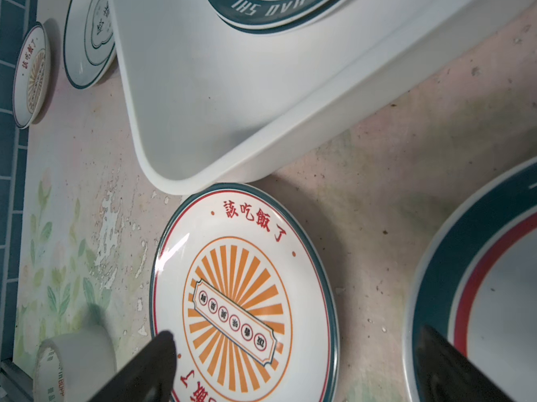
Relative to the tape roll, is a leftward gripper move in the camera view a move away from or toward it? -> toward
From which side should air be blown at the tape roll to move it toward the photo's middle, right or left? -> left
